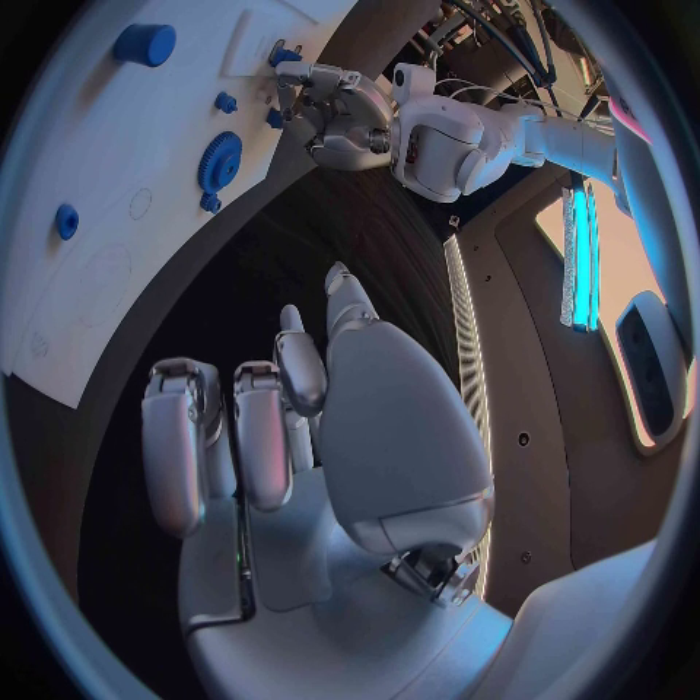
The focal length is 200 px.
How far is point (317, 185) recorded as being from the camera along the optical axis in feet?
3.31

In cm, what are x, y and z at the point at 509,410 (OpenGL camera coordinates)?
(119.3, -35.3, -109.5)

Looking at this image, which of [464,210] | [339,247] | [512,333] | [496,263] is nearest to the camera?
[339,247]

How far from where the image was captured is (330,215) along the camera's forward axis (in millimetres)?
1003

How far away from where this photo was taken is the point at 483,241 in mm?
2046

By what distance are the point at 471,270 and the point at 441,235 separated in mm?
866

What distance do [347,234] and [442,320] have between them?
1105mm

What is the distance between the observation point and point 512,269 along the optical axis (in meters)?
1.54

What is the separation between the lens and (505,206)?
1961 mm

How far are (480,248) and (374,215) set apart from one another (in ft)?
5.38

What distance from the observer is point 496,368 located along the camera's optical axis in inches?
51.79

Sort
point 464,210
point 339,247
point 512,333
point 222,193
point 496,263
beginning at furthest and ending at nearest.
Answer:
point 464,210
point 496,263
point 512,333
point 339,247
point 222,193

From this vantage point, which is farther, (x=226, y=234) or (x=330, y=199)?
(x=330, y=199)

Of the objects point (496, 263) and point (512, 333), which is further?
point (496, 263)

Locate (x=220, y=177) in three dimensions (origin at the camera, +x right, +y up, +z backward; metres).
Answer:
(-0.133, 0.149, -0.155)

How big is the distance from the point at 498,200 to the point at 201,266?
3614 mm

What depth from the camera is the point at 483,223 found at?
2.18m

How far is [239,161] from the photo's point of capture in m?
0.17

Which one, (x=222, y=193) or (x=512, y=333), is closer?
(x=222, y=193)

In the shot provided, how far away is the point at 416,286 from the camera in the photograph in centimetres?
149.4

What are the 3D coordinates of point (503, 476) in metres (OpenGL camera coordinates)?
(1.040, -0.662, -0.928)

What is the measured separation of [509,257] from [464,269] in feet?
1.94

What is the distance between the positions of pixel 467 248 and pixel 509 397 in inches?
72.15
